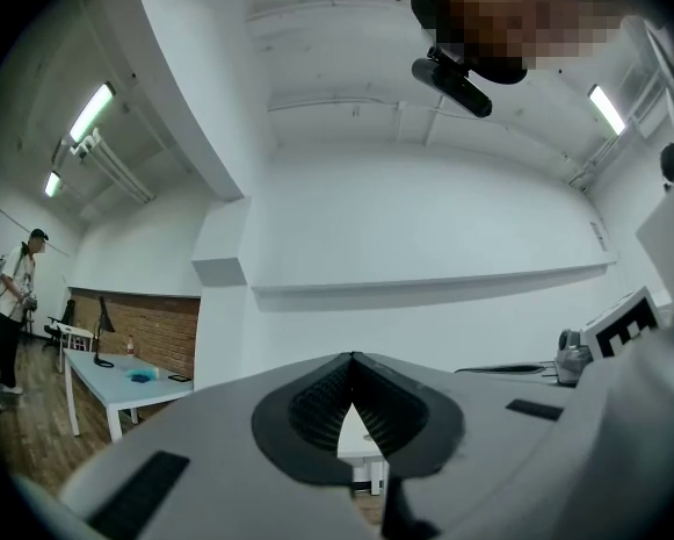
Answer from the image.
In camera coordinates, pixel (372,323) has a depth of 42.4 inches.
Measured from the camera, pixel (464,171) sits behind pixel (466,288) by 10.1 inches.
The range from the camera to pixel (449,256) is 41.1 inches.
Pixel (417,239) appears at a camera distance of 43.5 inches.
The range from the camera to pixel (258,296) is 45.8 inches.
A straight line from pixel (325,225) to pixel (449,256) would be 34.5 inches long.
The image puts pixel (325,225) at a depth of 47.4 inches.
